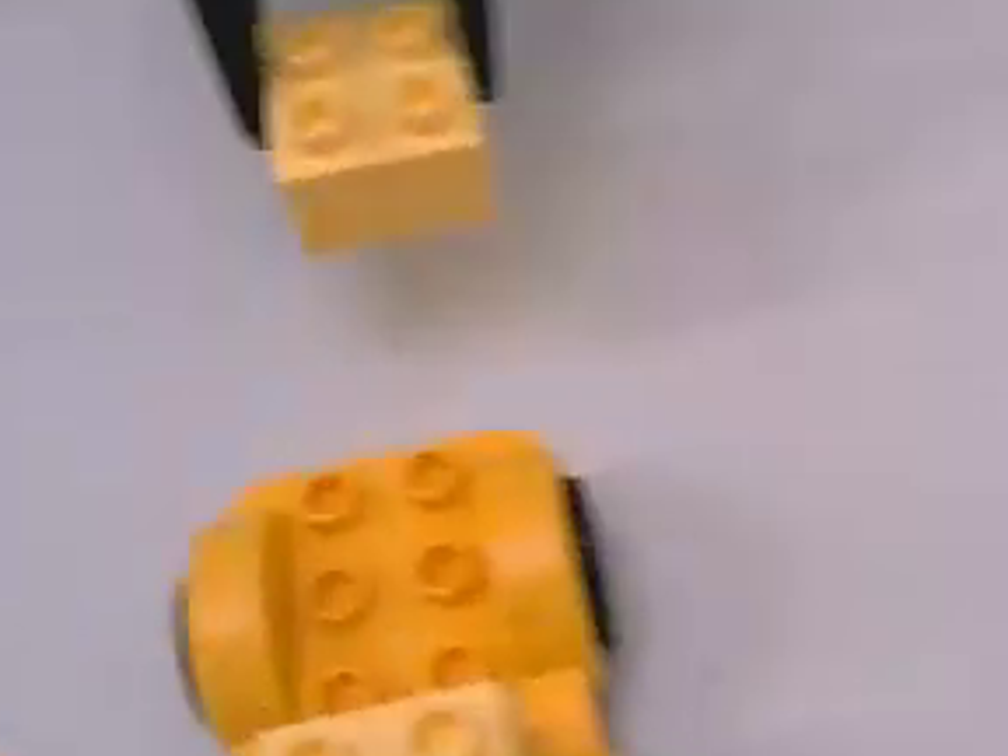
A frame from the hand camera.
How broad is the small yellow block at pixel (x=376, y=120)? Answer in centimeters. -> 3.2 cm wide.
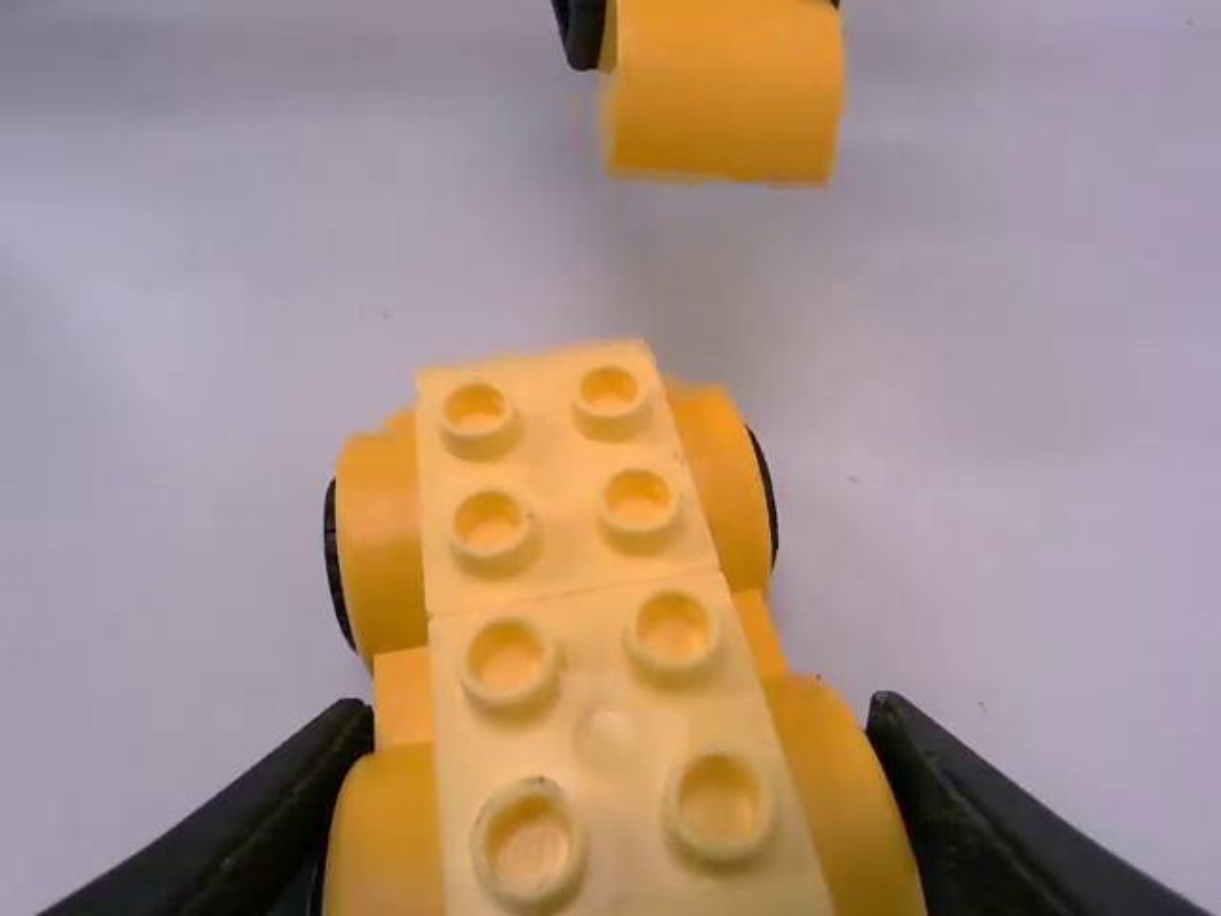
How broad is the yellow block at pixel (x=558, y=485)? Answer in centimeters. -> 3.2 cm wide.
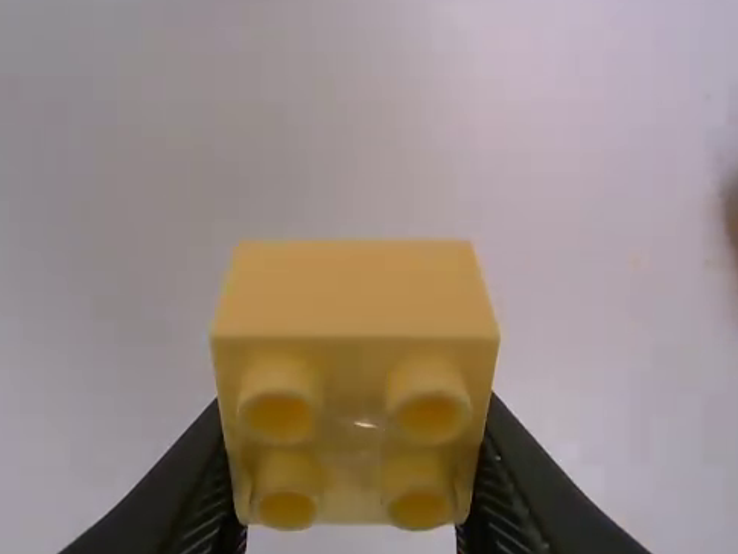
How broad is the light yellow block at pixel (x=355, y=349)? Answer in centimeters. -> 3.1 cm wide.
